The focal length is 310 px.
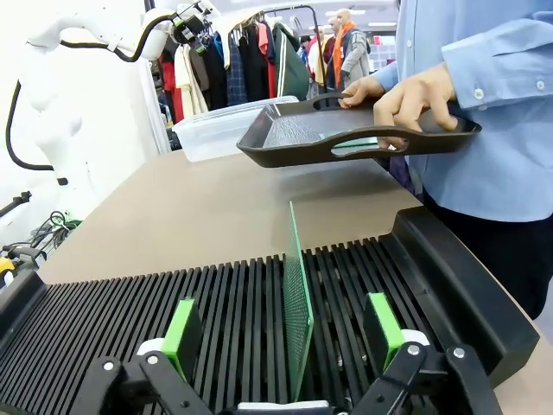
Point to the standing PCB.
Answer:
(295, 260)

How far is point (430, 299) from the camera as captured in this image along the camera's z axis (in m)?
0.21

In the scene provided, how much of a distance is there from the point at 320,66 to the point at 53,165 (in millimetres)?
3493

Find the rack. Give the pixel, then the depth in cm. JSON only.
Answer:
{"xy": [130, 312], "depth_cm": 25.7}

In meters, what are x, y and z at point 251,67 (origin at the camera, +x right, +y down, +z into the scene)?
(-0.157, -0.905, 1.775)

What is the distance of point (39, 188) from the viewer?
1.30 metres

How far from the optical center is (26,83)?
0.66 metres

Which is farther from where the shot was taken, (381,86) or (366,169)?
(381,86)

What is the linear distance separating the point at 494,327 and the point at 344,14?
3.54 meters

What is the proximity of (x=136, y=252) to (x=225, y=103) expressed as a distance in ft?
5.65

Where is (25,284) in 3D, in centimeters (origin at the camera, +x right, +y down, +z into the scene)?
(-30.4, 8.5, 28.1)

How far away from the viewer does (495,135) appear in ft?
0.97

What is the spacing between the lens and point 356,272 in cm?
26.2

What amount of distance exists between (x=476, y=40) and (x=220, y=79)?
1.82 metres

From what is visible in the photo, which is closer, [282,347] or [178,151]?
[282,347]

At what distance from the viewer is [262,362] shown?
0.623 ft

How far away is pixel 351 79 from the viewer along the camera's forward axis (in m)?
3.02

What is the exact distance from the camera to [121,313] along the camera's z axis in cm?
25.7

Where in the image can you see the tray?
(285,143)

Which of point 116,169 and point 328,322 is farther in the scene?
point 116,169
